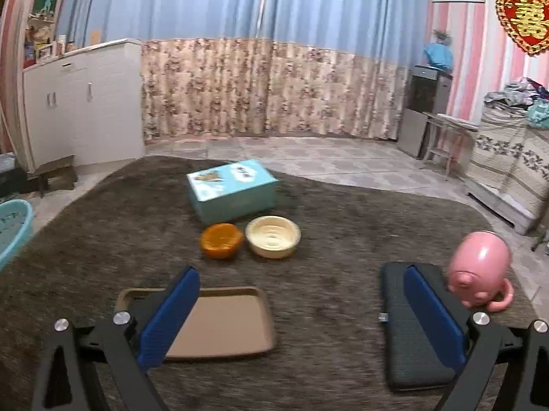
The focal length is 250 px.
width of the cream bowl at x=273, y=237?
2.6 inches

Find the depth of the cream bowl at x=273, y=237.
11.6 inches

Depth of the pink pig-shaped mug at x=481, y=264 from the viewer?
8.4 inches

